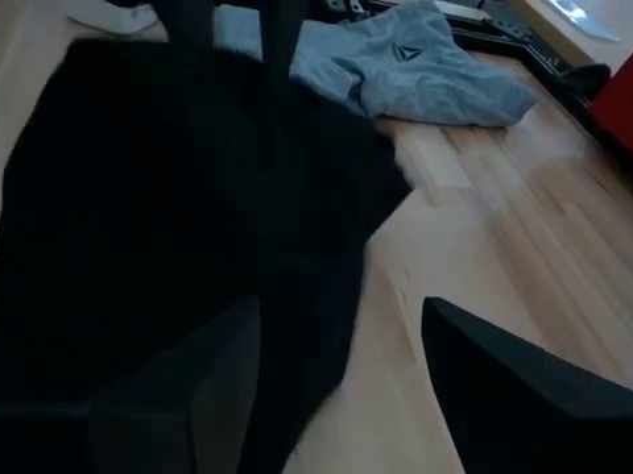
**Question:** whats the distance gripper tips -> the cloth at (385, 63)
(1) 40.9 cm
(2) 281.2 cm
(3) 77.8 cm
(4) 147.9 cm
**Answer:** 1

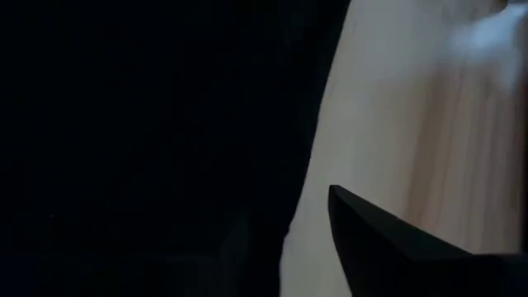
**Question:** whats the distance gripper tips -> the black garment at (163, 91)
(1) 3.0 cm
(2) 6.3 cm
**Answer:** 2

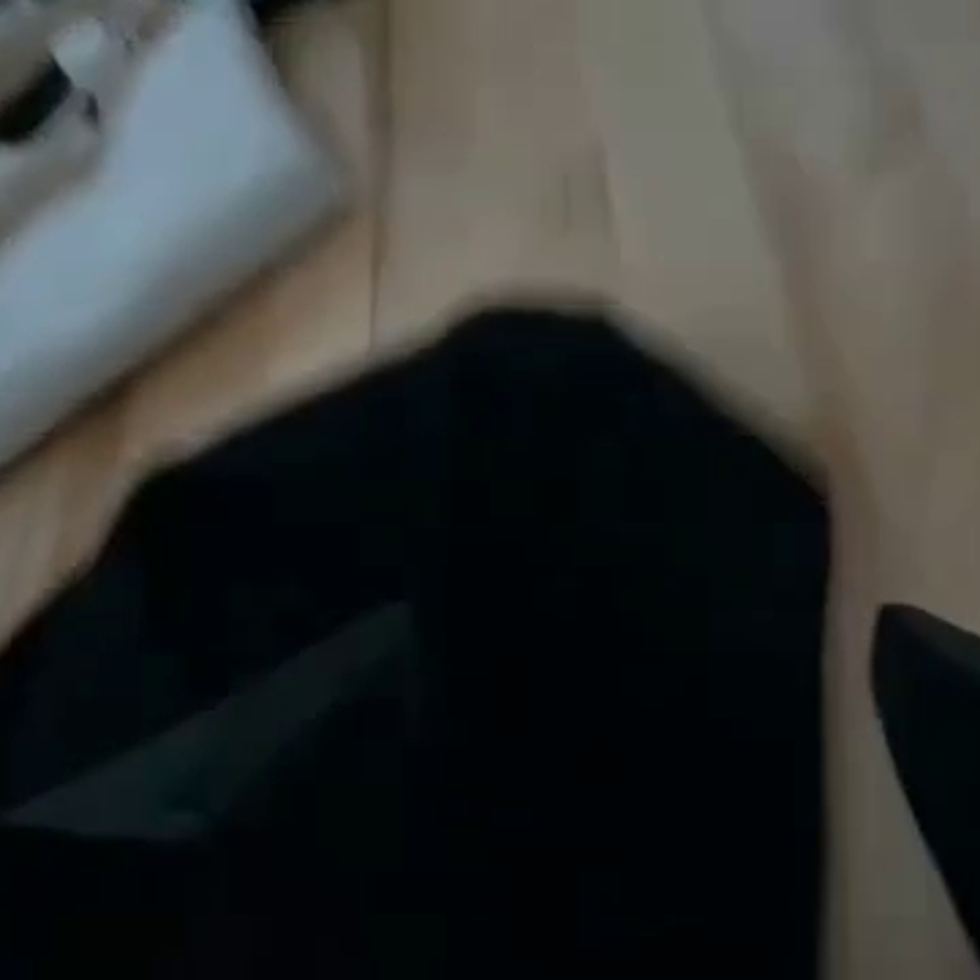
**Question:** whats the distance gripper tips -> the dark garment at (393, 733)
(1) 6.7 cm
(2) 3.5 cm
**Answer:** 2

